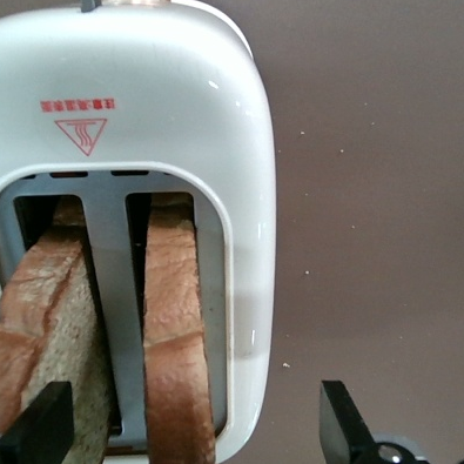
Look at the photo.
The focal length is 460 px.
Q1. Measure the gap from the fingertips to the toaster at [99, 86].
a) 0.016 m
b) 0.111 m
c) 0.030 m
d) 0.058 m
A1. b) 0.111 m

